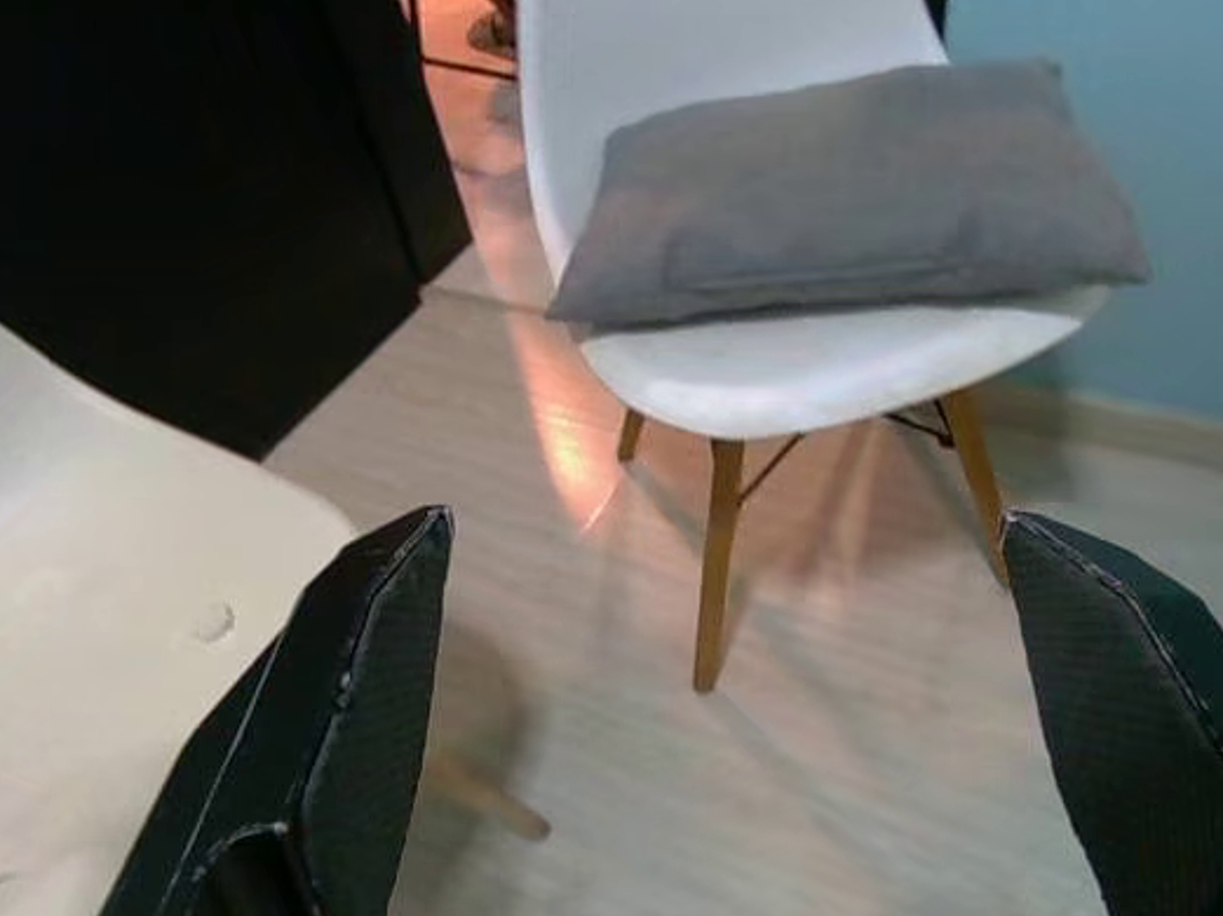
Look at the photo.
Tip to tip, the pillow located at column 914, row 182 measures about 37.0 cm.
